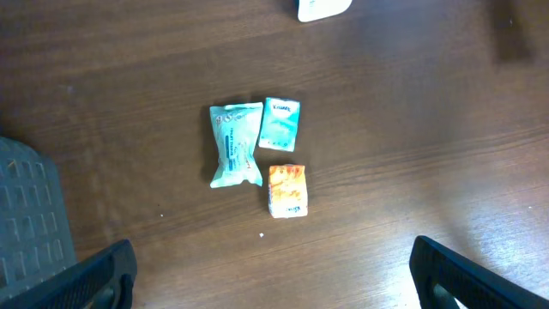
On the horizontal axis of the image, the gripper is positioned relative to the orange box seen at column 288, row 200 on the left.
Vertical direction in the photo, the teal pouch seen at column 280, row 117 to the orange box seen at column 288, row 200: down.
